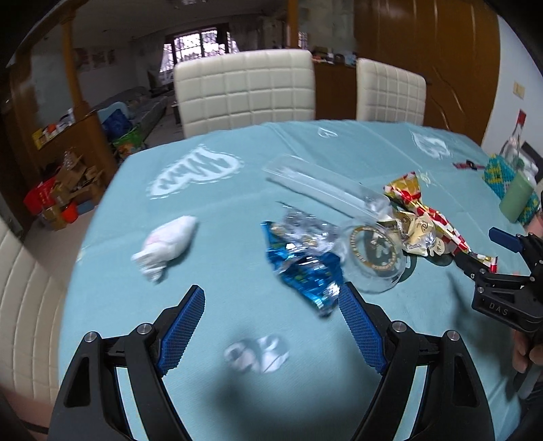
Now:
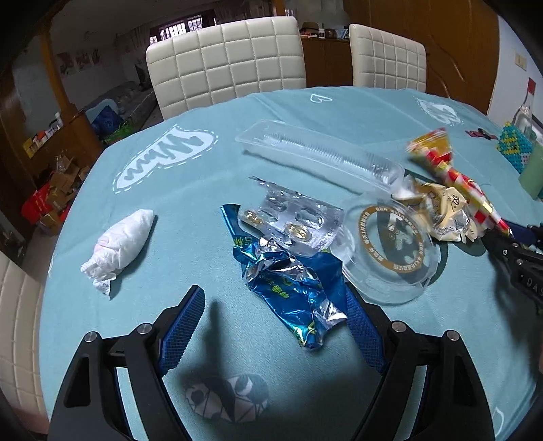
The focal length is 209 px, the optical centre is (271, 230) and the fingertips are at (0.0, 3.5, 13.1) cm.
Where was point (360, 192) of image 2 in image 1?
[353, 216]
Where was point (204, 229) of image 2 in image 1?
[240, 236]
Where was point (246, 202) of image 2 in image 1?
[273, 219]
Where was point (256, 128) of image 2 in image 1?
[277, 160]
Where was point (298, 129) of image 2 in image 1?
[310, 164]
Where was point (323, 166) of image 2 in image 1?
[328, 196]
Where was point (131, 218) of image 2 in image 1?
[179, 221]
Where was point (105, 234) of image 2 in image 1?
[156, 231]
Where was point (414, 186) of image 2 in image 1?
[393, 213]
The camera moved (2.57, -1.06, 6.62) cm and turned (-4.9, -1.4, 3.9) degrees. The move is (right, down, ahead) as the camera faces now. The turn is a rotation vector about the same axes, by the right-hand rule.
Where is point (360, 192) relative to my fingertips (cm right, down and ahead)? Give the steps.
In image 1: (353, 216)
Lens distortion: small
Corrected for the turn = (353, 216) rotated by (4.9, 1.4, -3.9) degrees = (358, 192)
Parallax in x = 358 − 360 = -2 px, too small to triangulate
Depth by eye ≈ 17.3 cm
Right of the camera ≈ 8.0 cm
Down from the camera ≈ -3.4 cm
From the fingertips = (right, down, depth) − fingertips = (8.0, -3.4, 17.3) − (0.0, 3.5, 13.1) = (8.0, -6.9, 4.2) cm
Would closing now pinch that exact spot? no
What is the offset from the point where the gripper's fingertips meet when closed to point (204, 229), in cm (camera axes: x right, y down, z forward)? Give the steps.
In image 1: (240, 236)
Lens distortion: small
Corrected for the turn = (240, 236) rotated by (4.9, 1.4, -3.9) degrees = (245, 220)
Parallax in x = 245 − 204 = 41 px
Pixels from centre = 245 − 271 = -26 px
Depth = (focal length × move right − pixels from centre × move ahead) / parallax = (209 × 2.57 − (-26) × 6.62) / 41 = (537.13 − (-172.12)) / 41 = 709.25 / 41 = 17.3 cm
Right of the camera ≈ -5.8 cm
Down from the camera ≈ -0.1 cm
From the fingertips = (right, down, depth) − fingertips = (-5.8, -0.1, 17.3) − (0.0, 3.5, 13.1) = (-5.8, -3.6, 4.2) cm
Would closing now pinch that exact spot? no
